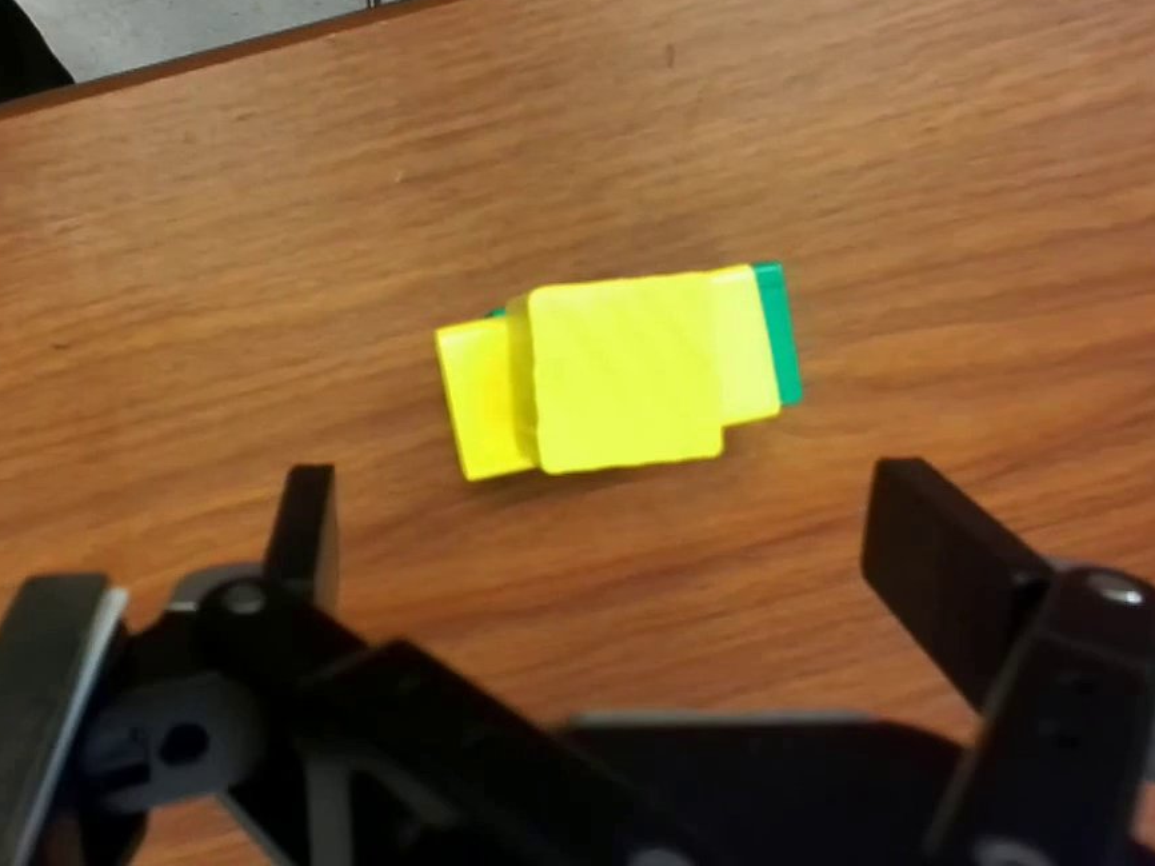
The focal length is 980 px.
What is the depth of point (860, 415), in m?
0.239
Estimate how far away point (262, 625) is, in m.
0.109
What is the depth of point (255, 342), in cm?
23.6
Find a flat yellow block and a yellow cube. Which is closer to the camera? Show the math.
Flat yellow block: at (486, 398), depth ≈ 20.7 cm
Yellow cube: at (627, 372), depth ≈ 18.3 cm
Comparison: 18.3 < 20.7
Closer: yellow cube
